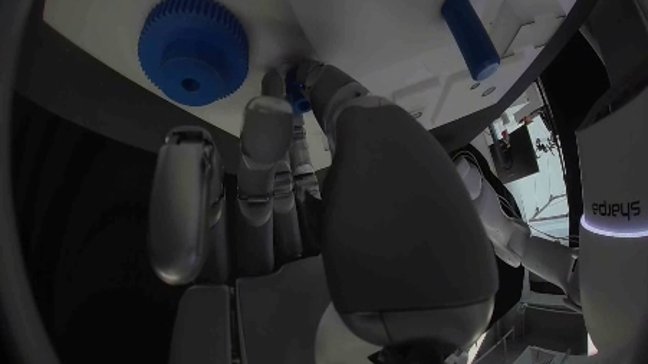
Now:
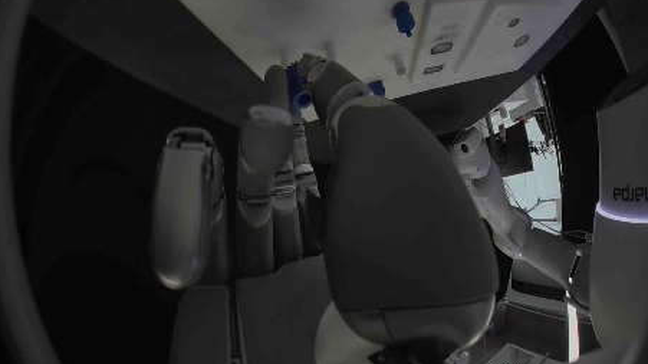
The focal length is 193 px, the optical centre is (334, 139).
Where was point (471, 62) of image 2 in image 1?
[447, 112]
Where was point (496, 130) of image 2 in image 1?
[499, 136]
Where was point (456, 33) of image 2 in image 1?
[423, 105]
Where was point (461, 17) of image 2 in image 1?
[425, 96]
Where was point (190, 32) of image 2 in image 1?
[221, 134]
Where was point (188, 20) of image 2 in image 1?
[220, 129]
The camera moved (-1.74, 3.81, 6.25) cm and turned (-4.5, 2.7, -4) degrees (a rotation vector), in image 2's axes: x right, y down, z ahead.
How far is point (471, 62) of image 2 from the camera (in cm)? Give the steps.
Match in image 1: (447, 112)
Lens distortion: too large to triangulate
Depth: about 20.7 cm
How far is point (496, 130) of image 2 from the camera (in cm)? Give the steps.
Match in image 1: (499, 136)
Lens distortion: too large to triangulate
Depth: about 137.3 cm
